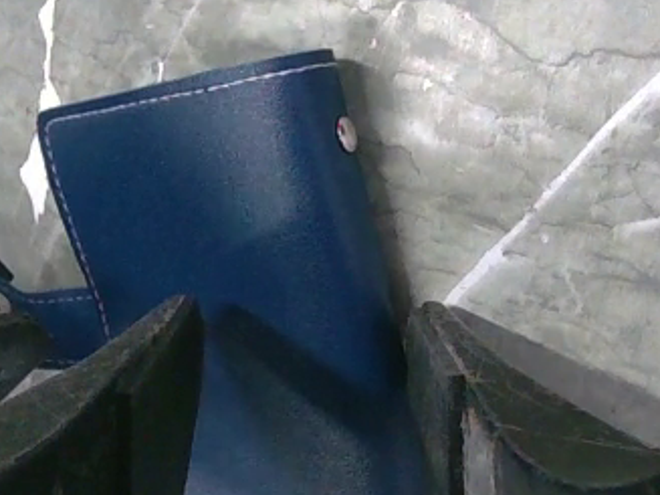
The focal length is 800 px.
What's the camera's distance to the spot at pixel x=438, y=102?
13.8 centimeters
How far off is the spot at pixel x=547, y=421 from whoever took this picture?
8.6 centimeters
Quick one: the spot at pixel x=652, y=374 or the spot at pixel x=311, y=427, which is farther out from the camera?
the spot at pixel x=311, y=427
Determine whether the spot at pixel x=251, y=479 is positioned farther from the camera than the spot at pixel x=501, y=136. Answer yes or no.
yes
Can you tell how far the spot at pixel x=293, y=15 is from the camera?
14.9 centimeters
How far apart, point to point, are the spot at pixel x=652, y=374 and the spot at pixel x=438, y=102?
5.8 centimeters
